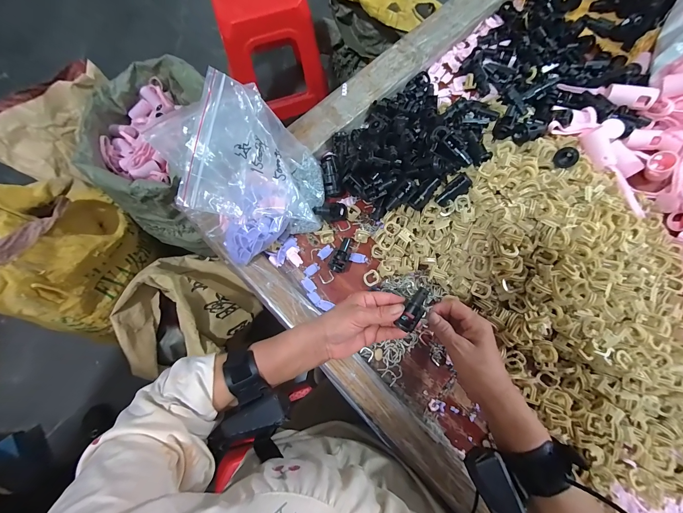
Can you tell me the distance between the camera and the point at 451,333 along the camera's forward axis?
1.059 ft

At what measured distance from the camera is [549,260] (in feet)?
1.227

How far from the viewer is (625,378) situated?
1.233ft

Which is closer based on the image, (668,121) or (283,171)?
(283,171)

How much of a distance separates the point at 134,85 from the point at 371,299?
907 mm

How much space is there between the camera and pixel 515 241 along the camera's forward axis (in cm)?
37.3

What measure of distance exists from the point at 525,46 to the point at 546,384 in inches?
23.00

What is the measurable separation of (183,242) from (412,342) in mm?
657

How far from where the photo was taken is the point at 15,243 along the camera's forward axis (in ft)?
1.761

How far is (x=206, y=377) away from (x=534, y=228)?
1.436 ft

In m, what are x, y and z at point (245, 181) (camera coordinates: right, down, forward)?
(-0.127, -0.099, 0.381)

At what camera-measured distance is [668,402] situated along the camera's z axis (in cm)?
36.0

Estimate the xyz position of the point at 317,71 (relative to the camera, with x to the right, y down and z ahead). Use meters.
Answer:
(-0.090, -0.699, 1.091)

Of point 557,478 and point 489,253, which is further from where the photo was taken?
point 489,253

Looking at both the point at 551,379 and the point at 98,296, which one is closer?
the point at 551,379

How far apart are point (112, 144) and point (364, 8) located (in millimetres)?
811

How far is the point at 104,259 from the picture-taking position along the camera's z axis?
69.1cm

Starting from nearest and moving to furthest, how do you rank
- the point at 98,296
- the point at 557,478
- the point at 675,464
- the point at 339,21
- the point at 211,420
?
the point at 557,478
the point at 211,420
the point at 675,464
the point at 98,296
the point at 339,21

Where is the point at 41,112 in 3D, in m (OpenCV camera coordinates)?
(-0.773, -0.370, 0.740)

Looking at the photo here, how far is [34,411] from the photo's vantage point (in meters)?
1.147

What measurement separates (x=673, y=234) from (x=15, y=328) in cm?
198.9

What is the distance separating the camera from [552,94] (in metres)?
0.480

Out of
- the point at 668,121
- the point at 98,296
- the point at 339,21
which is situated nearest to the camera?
the point at 668,121
